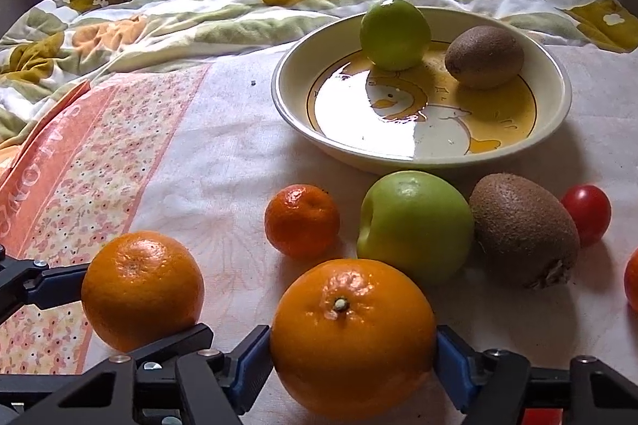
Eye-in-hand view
Operator: If the small mandarin at [301, 220] and the small red fruit at [587, 213] exchange spots in this image, where does the small mandarin at [301, 220] sit relative to the small red fruit at [587, 213], right or left?
Robot: right
Operator: Which should a helper touch first if told to work through the objects from right to left in this photo, the small mandarin at [301, 220] or the small red fruit at [587, 213]?
Robot: the small red fruit
